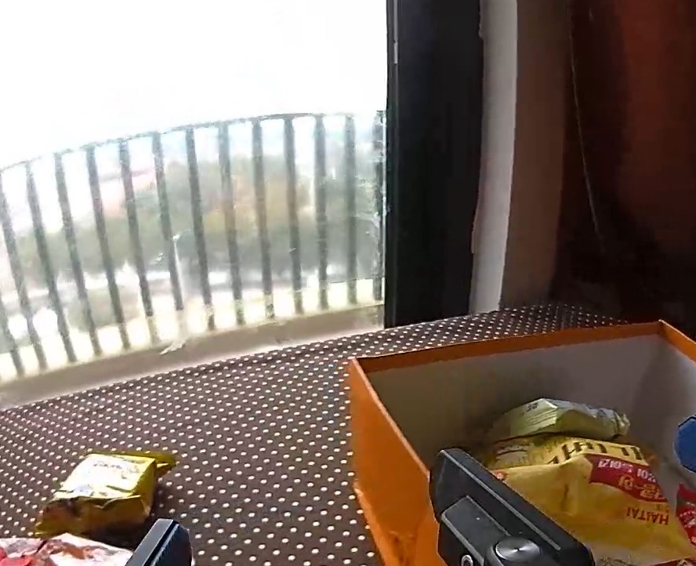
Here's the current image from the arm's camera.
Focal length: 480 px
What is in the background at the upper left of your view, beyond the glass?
A railing with vertical bars

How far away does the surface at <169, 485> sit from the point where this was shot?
The estimated depth of the surface at <169, 485> from the camera is 13.6 inches.

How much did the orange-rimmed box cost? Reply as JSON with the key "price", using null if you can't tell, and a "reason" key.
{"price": null, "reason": "I can't tell the price of the box from the photo."}

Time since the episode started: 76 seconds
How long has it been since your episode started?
It has been 76 seconds since the episode started.

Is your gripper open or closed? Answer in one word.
Open

